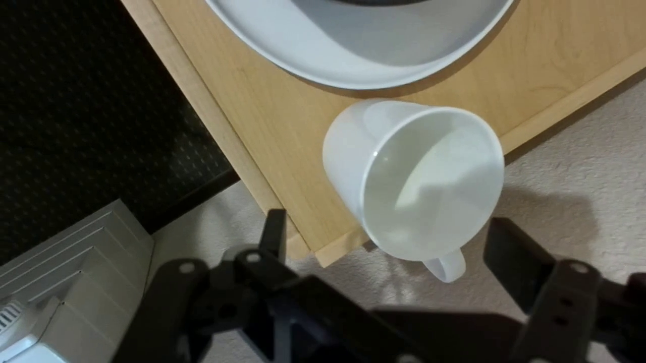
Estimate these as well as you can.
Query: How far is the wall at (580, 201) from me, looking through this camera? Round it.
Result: 44 cm
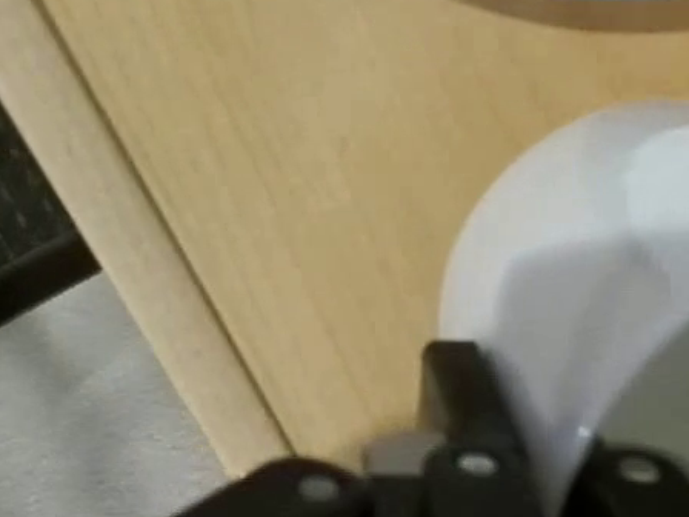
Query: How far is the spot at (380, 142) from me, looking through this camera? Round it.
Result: 24 cm
